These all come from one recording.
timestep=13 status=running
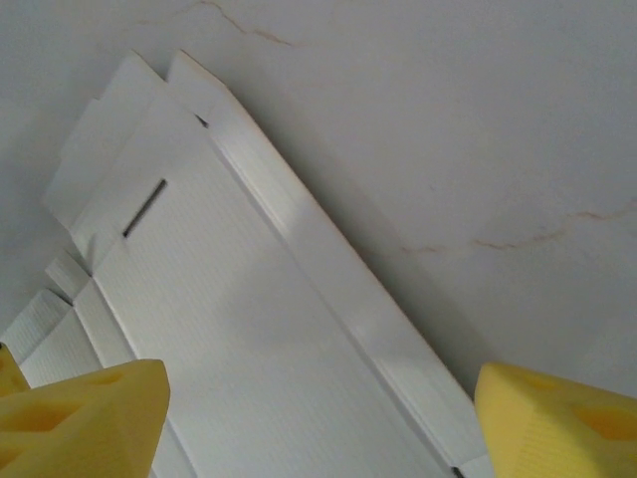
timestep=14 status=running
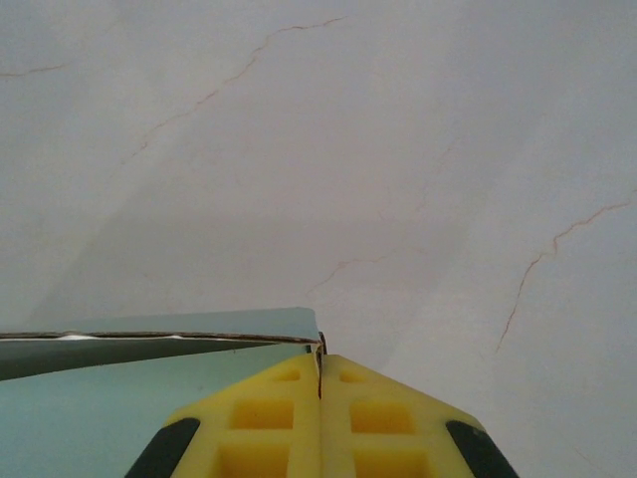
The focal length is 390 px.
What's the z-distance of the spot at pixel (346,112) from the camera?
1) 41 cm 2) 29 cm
2
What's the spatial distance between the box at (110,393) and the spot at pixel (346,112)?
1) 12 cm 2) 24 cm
2
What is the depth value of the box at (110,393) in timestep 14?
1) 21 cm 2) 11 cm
1
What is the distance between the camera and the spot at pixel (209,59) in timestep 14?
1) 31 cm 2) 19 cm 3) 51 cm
1
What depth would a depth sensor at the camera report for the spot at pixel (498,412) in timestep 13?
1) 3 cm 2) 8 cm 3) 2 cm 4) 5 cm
2
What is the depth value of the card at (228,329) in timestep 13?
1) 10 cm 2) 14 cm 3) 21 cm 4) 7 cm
3
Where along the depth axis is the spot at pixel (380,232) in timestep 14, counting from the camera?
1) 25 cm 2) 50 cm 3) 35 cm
1
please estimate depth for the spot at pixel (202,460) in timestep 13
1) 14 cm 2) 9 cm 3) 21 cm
3
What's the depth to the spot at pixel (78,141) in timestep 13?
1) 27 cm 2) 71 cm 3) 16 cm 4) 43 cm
1
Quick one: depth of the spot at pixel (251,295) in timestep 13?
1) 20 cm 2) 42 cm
1
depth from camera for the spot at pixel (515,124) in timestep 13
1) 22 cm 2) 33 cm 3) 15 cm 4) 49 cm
3
